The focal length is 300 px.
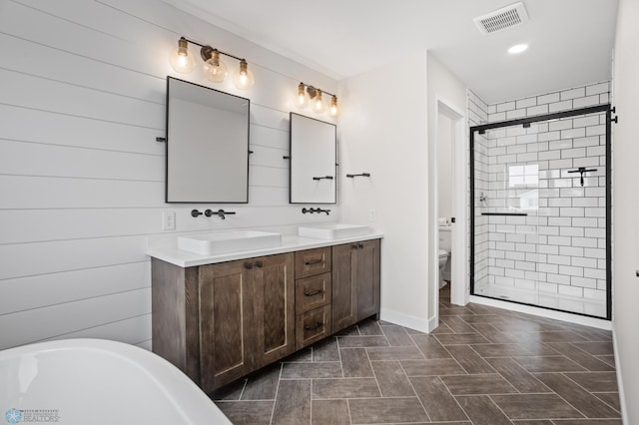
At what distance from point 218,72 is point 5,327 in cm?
201

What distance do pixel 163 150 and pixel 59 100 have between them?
1.90 feet

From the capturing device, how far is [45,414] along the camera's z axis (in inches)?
47.1

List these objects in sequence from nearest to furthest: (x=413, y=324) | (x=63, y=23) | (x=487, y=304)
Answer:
(x=63, y=23) → (x=413, y=324) → (x=487, y=304)

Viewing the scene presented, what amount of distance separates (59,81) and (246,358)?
196 centimetres

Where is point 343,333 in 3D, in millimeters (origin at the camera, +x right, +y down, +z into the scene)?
(225, 1117, 2807)

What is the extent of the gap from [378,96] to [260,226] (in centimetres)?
179

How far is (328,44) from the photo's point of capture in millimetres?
2727

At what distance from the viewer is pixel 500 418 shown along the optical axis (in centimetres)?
169

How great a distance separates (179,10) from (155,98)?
27.1 inches

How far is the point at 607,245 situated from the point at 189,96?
12.8 feet

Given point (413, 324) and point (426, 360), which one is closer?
point (426, 360)

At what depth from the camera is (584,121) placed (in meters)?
3.38

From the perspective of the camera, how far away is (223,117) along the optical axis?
2.38m

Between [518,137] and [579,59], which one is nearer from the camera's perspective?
[579,59]

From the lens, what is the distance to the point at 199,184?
2.25 meters

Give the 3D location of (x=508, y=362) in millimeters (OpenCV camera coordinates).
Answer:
(1417, 1125, 2283)

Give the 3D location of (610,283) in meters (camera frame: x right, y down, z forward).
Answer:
(2.75, 0.68, 2.88)

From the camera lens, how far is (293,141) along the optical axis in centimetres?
292

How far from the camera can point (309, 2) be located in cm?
215

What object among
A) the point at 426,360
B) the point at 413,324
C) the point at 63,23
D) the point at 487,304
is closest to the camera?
the point at 63,23

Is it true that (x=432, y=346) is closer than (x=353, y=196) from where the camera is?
Yes

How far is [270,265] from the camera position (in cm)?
210
